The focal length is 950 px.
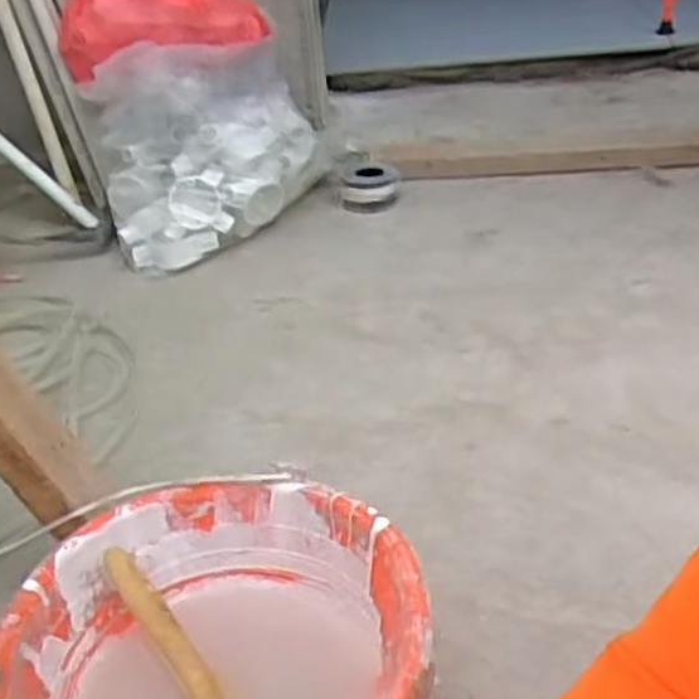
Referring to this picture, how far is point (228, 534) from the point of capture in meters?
0.628

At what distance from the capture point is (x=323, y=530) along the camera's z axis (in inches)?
23.92

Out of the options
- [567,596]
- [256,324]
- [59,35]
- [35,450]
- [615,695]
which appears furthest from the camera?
[59,35]

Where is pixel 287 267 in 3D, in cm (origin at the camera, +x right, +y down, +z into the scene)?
(-7.7, -10.1, 117.2)

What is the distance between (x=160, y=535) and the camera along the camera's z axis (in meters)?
0.613

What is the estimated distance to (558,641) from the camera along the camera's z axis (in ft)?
2.221

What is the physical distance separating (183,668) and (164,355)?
0.504 metres

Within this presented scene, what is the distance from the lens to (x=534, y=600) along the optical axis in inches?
28.29

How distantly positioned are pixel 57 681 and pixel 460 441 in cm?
44.2

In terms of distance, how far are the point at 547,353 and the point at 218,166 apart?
18.35 inches

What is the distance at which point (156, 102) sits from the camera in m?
1.162

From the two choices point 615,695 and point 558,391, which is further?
point 558,391

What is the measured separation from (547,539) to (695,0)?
165.4cm

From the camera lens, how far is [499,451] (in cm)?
87.2

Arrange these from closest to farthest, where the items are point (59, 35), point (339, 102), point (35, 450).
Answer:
point (35, 450)
point (59, 35)
point (339, 102)

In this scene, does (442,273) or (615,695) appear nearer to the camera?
(615,695)

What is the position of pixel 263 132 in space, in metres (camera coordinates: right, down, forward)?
(-0.107, -0.270, 1.182)

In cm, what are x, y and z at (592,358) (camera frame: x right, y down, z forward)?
(25.0, 0.9, 97.9)

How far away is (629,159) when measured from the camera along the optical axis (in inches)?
53.06

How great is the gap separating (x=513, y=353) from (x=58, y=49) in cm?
69.6

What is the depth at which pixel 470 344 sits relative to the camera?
3.406 feet

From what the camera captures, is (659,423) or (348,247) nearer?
(659,423)

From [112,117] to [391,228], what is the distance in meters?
0.388
